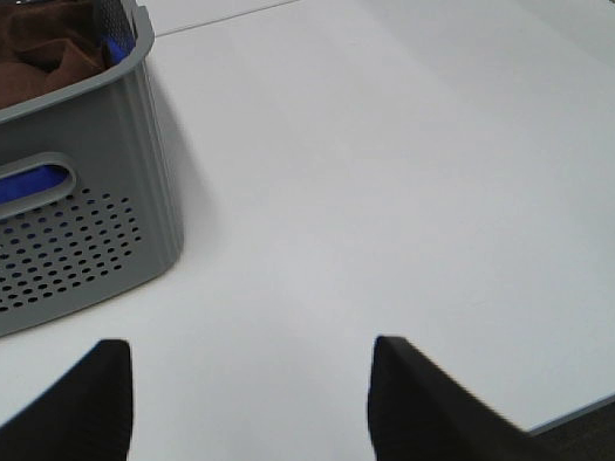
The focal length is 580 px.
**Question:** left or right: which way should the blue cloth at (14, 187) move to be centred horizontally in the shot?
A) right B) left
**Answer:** A

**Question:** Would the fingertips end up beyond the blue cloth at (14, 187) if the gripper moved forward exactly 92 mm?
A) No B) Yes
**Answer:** A

